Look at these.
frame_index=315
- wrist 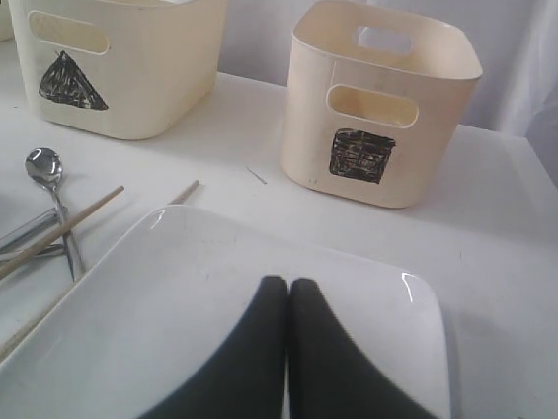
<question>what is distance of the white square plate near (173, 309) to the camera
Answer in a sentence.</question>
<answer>The camera is 0.338 metres from the white square plate near (173, 309).</answer>
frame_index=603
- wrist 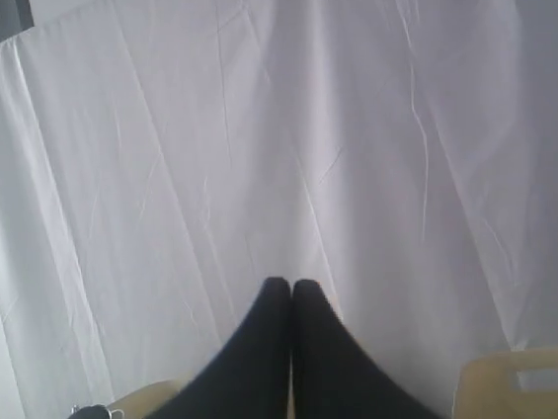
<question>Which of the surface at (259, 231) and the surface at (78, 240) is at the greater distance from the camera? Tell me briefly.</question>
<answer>Looks like the surface at (78, 240).</answer>
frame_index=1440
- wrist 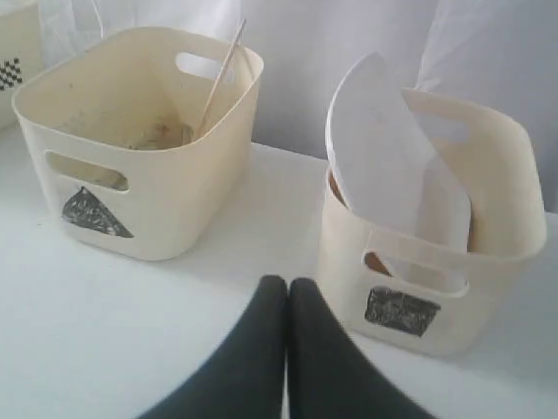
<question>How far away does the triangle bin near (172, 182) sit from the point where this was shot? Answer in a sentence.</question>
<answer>Its depth is about 0.410 metres.</answer>
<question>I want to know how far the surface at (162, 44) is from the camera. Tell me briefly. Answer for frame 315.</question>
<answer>Close to 0.470 metres.</answer>
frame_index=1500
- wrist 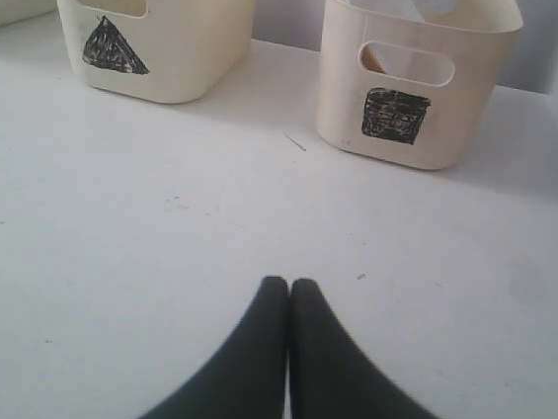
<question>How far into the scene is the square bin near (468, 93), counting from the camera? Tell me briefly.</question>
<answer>Depth: 0.397 metres.</answer>
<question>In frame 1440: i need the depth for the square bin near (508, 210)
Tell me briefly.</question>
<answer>Estimated at 0.473 metres.</answer>
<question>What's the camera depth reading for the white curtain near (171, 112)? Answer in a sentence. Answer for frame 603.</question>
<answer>The camera is 0.940 metres from the white curtain near (171, 112).</answer>
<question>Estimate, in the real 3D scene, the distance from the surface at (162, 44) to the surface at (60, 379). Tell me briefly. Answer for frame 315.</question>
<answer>0.315 metres or so.</answer>
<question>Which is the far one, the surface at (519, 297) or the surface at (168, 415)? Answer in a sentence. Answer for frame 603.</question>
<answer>The surface at (519, 297), it's more distant.</answer>
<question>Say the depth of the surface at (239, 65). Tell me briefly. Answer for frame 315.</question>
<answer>Around 0.784 metres.</answer>
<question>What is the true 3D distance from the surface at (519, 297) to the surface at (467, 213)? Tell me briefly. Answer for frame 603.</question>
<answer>0.147 metres</answer>
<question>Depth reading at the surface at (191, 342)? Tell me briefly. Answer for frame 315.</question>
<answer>Depth: 0.318 metres.</answer>
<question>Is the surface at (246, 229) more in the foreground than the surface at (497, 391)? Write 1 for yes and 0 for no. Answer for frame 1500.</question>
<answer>0</answer>
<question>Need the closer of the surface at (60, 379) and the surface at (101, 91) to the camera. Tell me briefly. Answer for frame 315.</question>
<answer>Going with the surface at (60, 379).</answer>
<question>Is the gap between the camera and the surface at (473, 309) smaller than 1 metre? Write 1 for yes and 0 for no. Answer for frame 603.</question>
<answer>1</answer>
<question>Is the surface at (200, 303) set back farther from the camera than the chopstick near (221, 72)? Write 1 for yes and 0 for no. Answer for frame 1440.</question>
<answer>0</answer>
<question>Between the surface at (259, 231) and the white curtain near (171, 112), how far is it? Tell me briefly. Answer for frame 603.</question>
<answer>~0.290 metres</answer>
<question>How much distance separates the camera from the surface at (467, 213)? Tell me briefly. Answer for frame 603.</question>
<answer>Around 0.757 metres.</answer>
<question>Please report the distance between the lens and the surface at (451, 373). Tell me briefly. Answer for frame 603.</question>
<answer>0.799 metres or so.</answer>
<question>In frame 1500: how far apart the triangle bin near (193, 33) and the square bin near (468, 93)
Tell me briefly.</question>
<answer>Looks like 0.271 metres.</answer>
